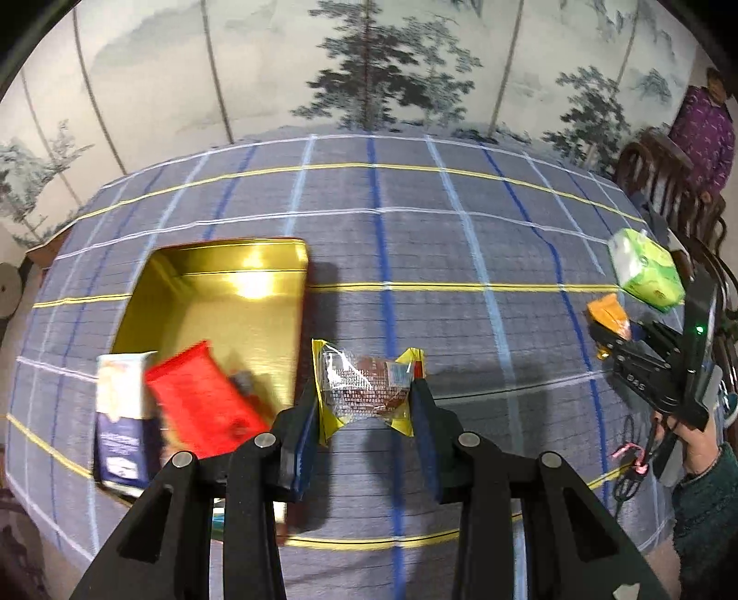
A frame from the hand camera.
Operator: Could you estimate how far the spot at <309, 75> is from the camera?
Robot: 62.8 centimetres from the camera.
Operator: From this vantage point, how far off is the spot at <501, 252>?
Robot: I'd say 29.4 centimetres.
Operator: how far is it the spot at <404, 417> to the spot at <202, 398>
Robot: The distance is about 13.2 centimetres.
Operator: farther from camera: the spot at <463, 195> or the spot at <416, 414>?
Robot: The farther one is the spot at <463, 195>.
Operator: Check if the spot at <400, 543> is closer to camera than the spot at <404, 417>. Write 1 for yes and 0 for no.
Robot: 0
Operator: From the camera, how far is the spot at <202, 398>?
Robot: It's about 15.8 centimetres away.
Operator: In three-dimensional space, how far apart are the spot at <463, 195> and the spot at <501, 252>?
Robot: The distance is about 10.7 centimetres.
